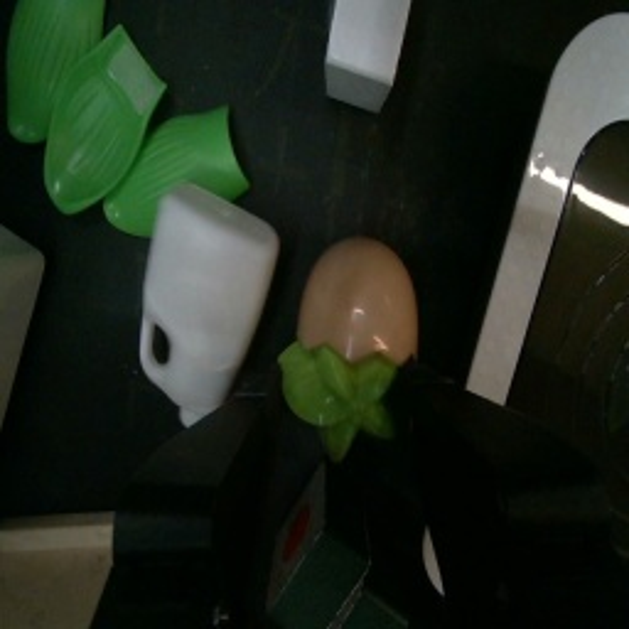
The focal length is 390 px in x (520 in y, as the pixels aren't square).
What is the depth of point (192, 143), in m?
0.14
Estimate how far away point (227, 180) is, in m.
0.14
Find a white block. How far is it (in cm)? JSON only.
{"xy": [364, 35], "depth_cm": 10.7}
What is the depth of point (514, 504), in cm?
7.0
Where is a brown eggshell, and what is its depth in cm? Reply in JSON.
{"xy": [359, 300], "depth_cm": 12.3}
